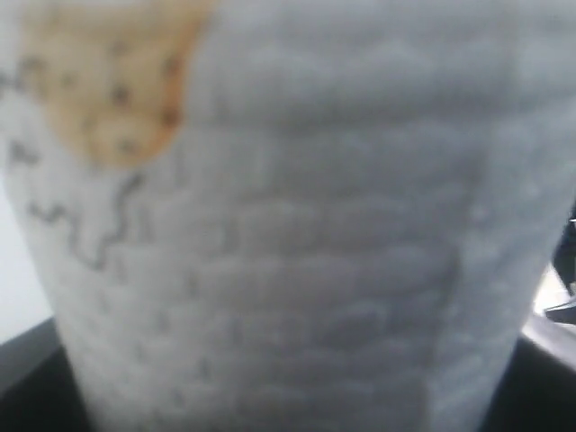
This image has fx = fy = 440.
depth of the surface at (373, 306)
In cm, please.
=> The camera is 5.6cm from the surface at (373, 306).
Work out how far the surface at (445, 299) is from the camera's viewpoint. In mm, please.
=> The surface at (445, 299) sits about 58mm away.
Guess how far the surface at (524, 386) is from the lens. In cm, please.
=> 6.8cm or so.
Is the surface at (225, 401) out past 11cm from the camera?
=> No
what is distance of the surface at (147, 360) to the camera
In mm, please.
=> Around 61mm.
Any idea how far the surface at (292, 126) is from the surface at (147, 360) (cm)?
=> Looks like 3.8cm.
